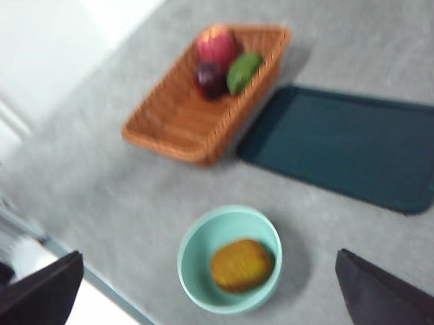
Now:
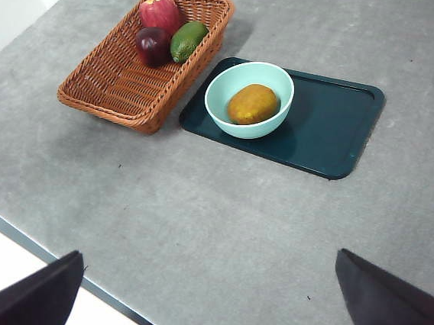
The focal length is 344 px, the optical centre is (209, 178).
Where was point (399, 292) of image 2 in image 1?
on the gripper
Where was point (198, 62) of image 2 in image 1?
[254, 94]
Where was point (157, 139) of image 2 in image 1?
[215, 174]
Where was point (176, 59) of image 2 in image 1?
[232, 93]
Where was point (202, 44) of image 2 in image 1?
[258, 76]
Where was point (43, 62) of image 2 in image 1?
[109, 102]
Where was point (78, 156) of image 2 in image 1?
[140, 192]
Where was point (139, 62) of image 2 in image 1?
[196, 97]
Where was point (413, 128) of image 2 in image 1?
out of view
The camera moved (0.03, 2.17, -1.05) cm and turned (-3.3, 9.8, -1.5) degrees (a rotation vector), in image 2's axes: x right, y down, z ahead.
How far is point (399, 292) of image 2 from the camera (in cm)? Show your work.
In image 1: it moves with the camera, so can't triangulate
Depth by eye ≈ 9.0 cm
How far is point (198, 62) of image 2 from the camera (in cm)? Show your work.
In image 1: (254, 94)
Lens distortion: small
Corrected for the turn = (254, 94) rotated by (3.3, -9.8, 1.5) degrees = (198, 74)
Parallax in y = 74 - 62 = 12 px
Pixels from centre = 74 - 178 = -104 px
Depth = (focal length * move down - pixels from centre * move ahead) / parallax = (344 * 2.17 - (-104) * (-1.05)) / 12 = (746.48 - 109.2) / 12 = 637.28 / 12 = 53.1 cm
